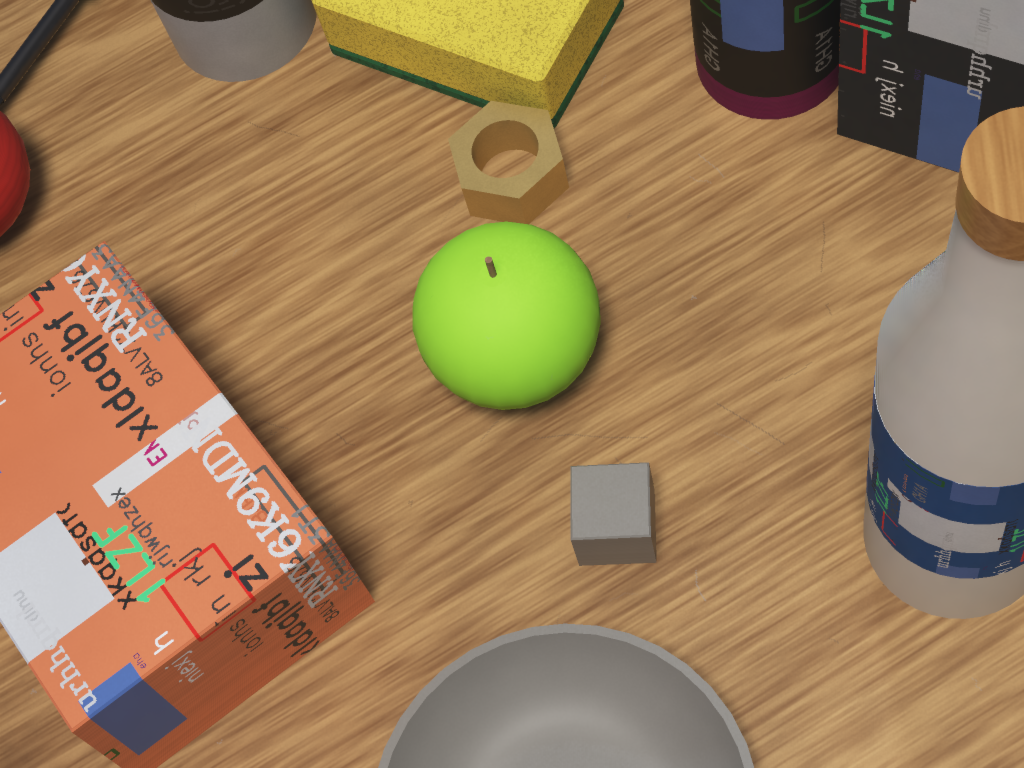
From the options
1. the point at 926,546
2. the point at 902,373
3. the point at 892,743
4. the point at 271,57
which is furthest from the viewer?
the point at 271,57

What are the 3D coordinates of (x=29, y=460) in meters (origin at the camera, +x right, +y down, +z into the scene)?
(-0.157, 0.025, 0.601)

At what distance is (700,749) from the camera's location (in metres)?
0.58

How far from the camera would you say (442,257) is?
0.62 meters

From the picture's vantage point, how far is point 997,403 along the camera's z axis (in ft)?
1.52

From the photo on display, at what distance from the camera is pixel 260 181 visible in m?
0.71

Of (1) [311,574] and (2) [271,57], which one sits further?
(2) [271,57]

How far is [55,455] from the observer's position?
60.0 centimetres

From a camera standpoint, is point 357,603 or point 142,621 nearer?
point 142,621

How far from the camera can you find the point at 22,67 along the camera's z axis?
739 mm

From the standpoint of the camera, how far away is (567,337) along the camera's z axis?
0.61 metres

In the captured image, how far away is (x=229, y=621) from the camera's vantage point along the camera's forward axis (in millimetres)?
573

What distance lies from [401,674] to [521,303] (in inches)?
5.15

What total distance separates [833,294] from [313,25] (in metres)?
0.24

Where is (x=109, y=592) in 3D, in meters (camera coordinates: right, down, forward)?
(-0.125, 0.065, 0.577)

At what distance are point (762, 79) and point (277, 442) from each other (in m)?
0.22

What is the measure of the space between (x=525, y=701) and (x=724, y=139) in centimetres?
22.6
